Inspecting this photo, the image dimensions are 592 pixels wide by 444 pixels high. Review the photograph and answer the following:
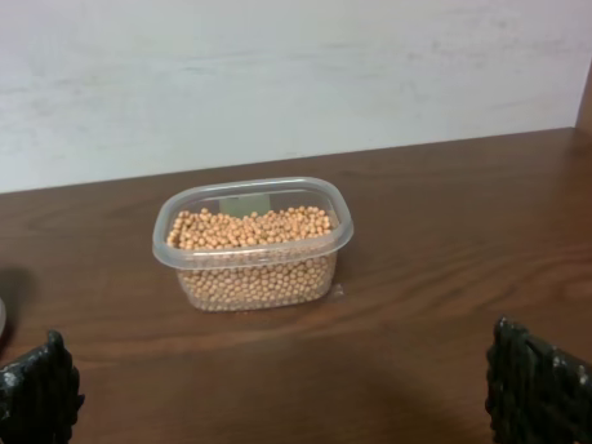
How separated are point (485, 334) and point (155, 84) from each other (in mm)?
478

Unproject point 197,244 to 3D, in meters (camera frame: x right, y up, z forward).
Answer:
(-0.080, -0.018, 0.338)

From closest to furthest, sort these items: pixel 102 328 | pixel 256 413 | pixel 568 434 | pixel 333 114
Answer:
pixel 568 434 → pixel 256 413 → pixel 102 328 → pixel 333 114

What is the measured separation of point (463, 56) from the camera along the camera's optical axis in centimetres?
61.1

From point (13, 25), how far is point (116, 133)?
16.8cm

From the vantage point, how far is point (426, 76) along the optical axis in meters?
0.614

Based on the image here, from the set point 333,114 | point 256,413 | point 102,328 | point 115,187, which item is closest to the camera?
point 256,413

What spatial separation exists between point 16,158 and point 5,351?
33.5cm

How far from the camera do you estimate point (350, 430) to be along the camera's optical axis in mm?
262

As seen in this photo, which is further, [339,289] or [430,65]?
[430,65]

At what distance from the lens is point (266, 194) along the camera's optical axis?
0.400 meters

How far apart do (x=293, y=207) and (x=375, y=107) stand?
291mm

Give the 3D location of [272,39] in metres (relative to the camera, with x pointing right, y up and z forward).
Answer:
(-0.031, 0.239, 0.547)

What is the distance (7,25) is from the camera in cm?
47.7

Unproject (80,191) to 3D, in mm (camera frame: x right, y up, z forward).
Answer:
(-304, 43, 572)

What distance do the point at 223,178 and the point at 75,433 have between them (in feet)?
1.244

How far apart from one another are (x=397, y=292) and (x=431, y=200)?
18.1 centimetres

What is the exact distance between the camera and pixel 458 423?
10.43 inches

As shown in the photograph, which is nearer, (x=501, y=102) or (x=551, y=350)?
(x=551, y=350)

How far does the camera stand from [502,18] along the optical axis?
0.596 meters

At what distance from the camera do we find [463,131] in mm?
668

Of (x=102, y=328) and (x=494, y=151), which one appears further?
(x=494, y=151)

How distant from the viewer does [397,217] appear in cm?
48.1
